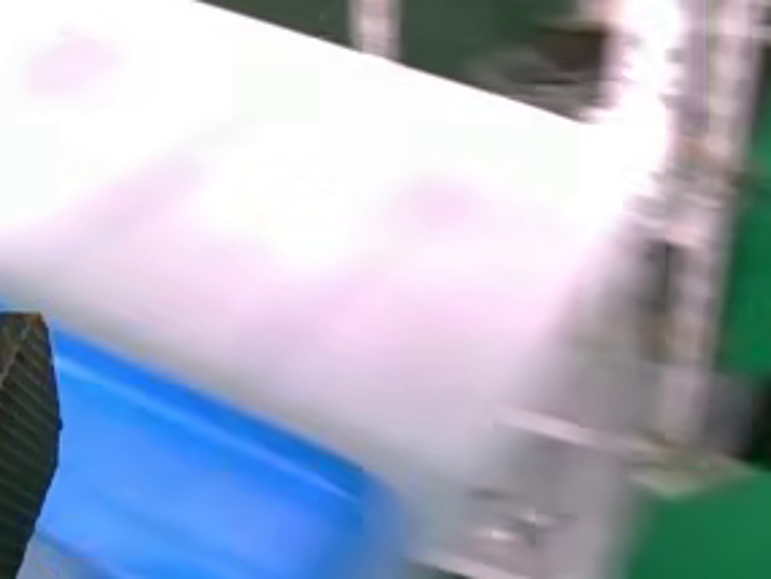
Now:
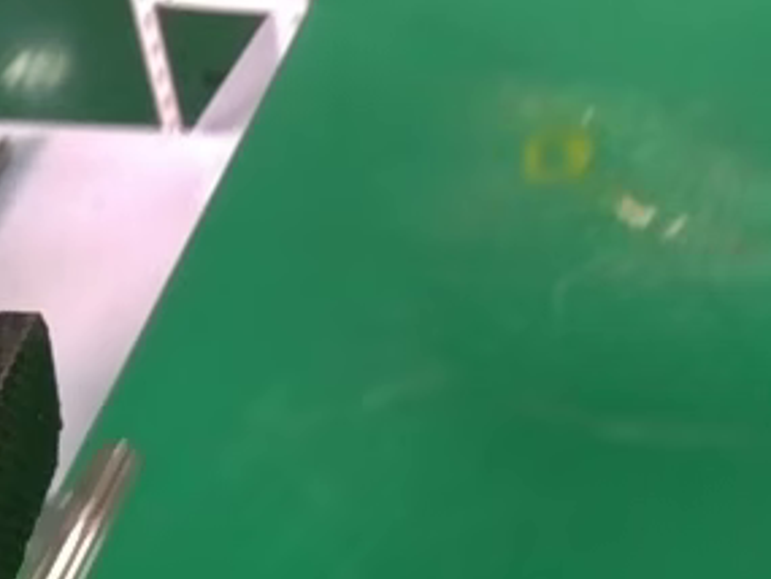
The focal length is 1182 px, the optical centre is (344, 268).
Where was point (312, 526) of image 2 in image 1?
out of view
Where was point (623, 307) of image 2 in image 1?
out of view
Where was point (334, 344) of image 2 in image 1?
out of view
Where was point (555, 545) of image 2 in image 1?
out of view
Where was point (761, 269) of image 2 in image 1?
out of view
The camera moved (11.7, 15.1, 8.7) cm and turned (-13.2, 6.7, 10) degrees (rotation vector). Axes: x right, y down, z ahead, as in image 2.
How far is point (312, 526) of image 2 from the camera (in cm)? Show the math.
Same point in image 1: out of view, so can't triangulate
Estimated depth ≈ 41.2 cm
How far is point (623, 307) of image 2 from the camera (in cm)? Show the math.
Same point in image 1: out of view, so can't triangulate
Estimated depth ≈ 47.9 cm
